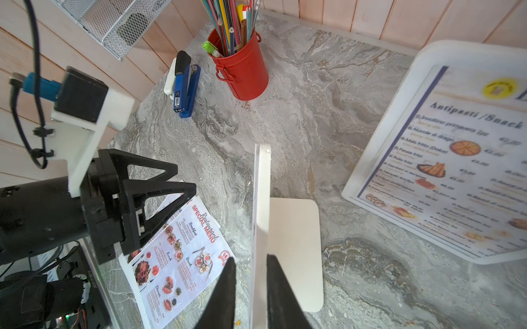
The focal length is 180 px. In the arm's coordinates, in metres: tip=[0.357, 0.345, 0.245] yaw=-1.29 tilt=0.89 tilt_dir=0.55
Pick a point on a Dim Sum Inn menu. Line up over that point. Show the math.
Dim Sum Inn menu: pixel (442, 178)
Spot straight below the gripper: (298, 250)
Error right in the image ~ 0.155 m
Error up in the image ~ 0.067 m
Image right, in the arm's axes = (cos(yaw), sin(yaw)) = (cos(-1.29), sin(-1.29)) = (0.277, -0.961)
Image up, in the arm's axes = (-sin(yaw), cos(yaw)) = (0.961, 0.277)
Move = error right * image right + error up * image up = 0.155 * (0.277, -0.961) + 0.067 * (0.961, 0.277) = (0.107, -0.130) m
Target = tip + move = (0.357, 0.345) + (0.107, -0.130) = (0.464, 0.215) m
Length of the move = sqrt(0.107**2 + (-0.130)**2) = 0.168 m
Lined up before moving (within 0.02 m)? 0.168 >= 0.02, so no
